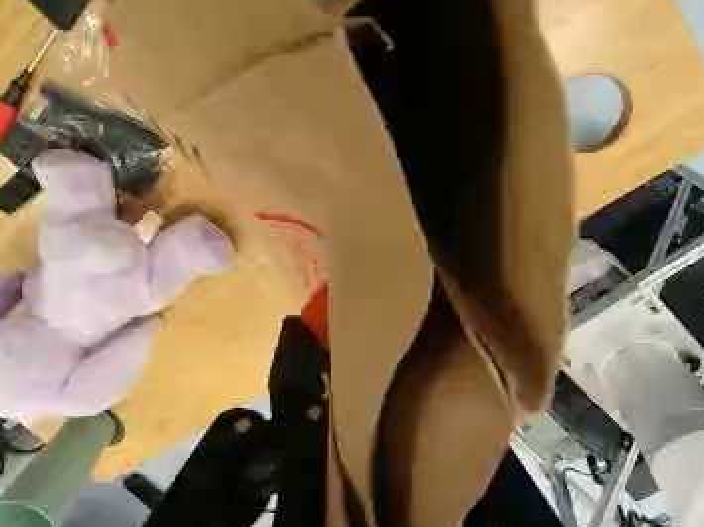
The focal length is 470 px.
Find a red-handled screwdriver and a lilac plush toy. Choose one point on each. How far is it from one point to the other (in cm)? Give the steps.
Red-handled screwdriver: at (0, 115), depth ≈ 52.4 cm
Lilac plush toy: at (52, 341), depth ≈ 50.7 cm
Gap in the image plane ≈ 25.8 cm
Depth gap = 52.4 - 50.7 = 1.7 cm
Straight-line distance = √(gap in the image plane² + depth gap²) = √(25.8² + 1.7²) = 25.9 cm
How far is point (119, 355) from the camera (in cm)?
54.4
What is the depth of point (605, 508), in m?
0.788
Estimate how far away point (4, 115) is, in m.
0.525
